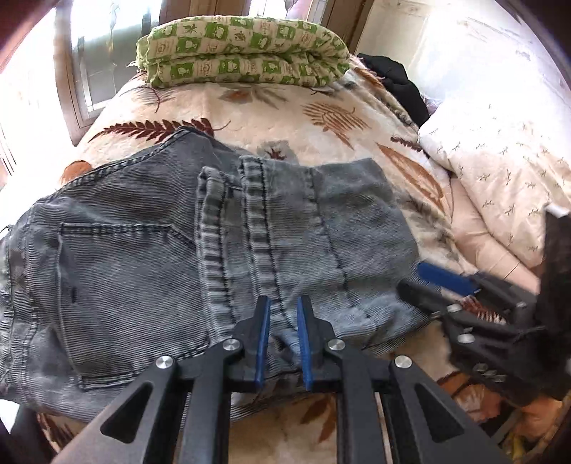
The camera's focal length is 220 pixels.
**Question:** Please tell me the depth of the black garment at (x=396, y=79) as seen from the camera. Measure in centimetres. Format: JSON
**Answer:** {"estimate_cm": 41.8}

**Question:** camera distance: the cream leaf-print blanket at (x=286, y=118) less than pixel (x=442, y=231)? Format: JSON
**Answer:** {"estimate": false}

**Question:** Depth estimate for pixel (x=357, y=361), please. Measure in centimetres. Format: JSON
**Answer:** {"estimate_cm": 6.7}

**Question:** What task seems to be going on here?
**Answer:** Folding clothes on a bed

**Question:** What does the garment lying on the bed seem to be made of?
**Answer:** It seems to be made of denim.

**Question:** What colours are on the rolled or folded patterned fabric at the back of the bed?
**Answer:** It is green and cream.

